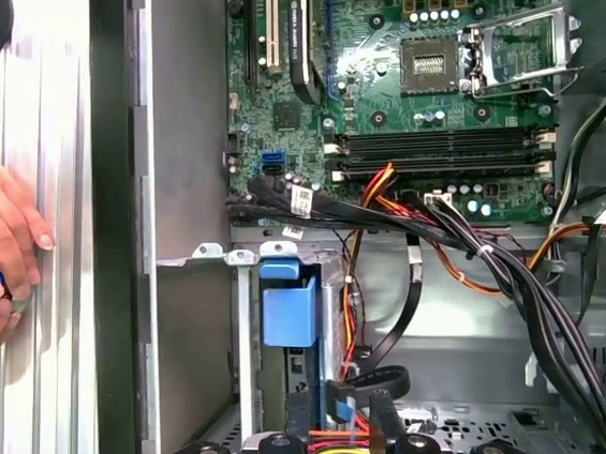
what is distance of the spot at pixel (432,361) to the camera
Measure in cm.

Close to 32.9 cm.

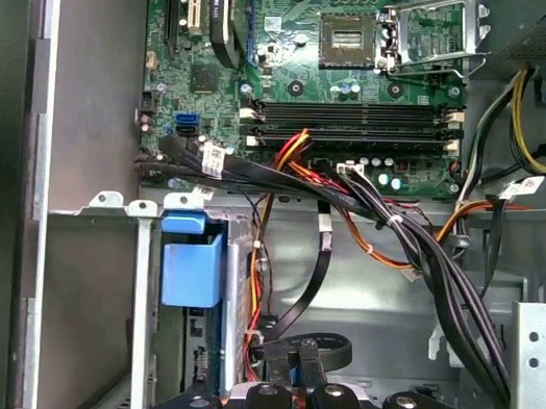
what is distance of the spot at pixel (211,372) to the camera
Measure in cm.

Close to 18.0 cm.

